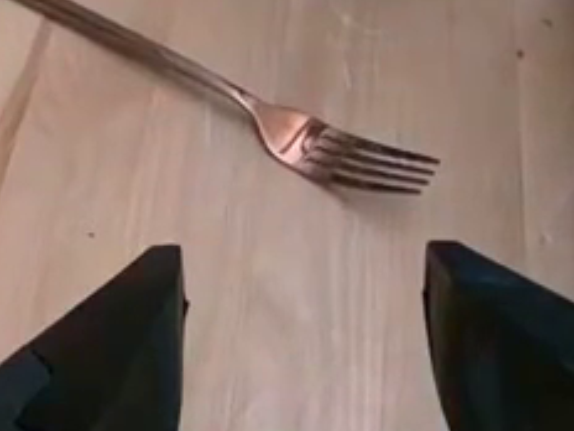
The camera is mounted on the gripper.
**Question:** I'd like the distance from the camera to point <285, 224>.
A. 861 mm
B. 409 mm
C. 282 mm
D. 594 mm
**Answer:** C.

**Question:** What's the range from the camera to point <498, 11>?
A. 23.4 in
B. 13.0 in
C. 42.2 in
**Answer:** B.

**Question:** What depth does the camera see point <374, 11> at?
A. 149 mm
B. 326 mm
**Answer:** B.

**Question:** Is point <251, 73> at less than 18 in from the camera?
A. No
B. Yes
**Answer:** B.

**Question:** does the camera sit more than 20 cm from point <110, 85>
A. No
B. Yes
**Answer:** B.

